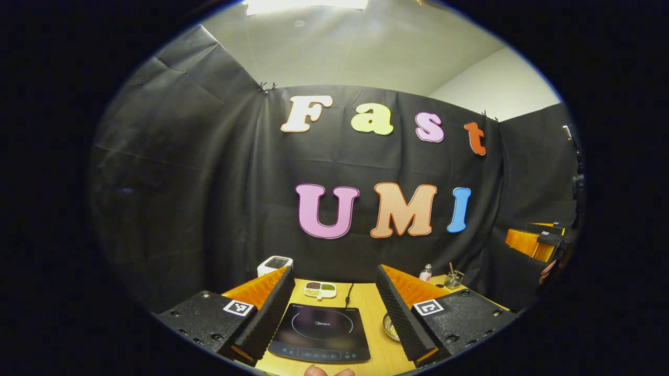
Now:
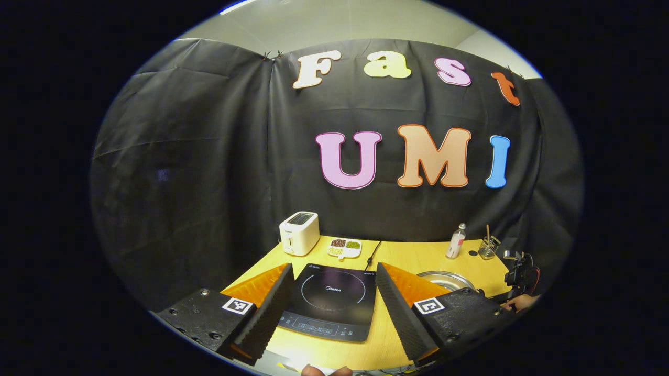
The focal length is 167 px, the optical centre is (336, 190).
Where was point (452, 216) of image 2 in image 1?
[417, 259]
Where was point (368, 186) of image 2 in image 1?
[343, 236]
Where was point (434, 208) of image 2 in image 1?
[401, 253]
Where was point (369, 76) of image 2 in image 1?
[354, 129]
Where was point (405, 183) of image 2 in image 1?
[377, 234]
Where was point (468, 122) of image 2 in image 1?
[435, 177]
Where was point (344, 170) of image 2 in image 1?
[321, 221]
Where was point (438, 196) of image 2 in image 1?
[405, 243]
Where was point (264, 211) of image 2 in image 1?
[236, 252]
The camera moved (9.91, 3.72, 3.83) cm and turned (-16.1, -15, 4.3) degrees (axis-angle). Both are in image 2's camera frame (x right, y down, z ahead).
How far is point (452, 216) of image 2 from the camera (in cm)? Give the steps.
Match in image 1: (417, 259)
Lens distortion: too large to triangulate
Depth by eye ≈ 65.4 cm
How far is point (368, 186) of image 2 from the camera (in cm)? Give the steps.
Match in image 1: (343, 236)
Lens distortion: too large to triangulate
Depth by eye ≈ 73.0 cm
